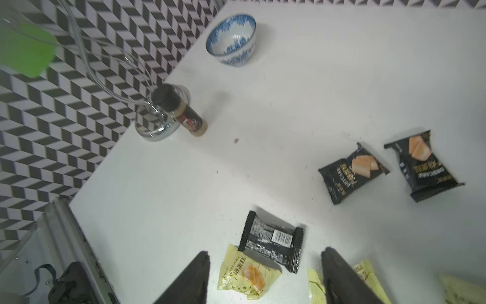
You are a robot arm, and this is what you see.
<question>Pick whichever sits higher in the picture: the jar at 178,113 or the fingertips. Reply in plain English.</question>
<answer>In the picture, the jar at 178,113 appears higher than the fingertips.</answer>
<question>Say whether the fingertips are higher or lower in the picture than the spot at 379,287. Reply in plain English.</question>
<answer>The fingertips are higher in the picture.</answer>
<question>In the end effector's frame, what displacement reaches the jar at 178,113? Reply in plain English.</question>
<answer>Should be 6 inches to the left, 1 inch up and 10 inches forward.</answer>
